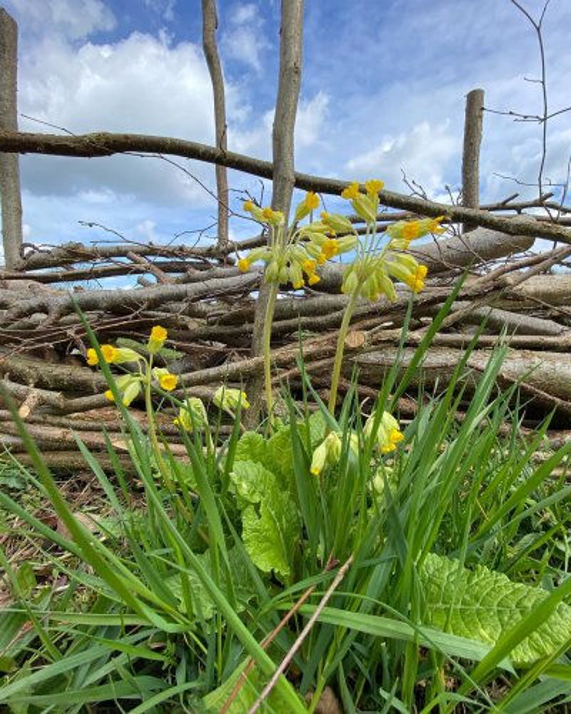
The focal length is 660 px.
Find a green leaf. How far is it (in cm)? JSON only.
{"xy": [266, 517], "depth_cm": 36.2}
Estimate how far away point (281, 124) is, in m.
0.680
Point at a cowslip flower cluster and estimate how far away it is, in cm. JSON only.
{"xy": [387, 254], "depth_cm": 40.4}
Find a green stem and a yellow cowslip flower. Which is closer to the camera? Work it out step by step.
Green stem: pixel (269, 350), depth: about 44.5 cm
Yellow cowslip flower: pixel (326, 453), depth: about 34.7 cm
Comparison: 34.7 < 44.5
Closer to the camera: yellow cowslip flower
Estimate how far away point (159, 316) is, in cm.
86.6
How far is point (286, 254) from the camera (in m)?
0.423
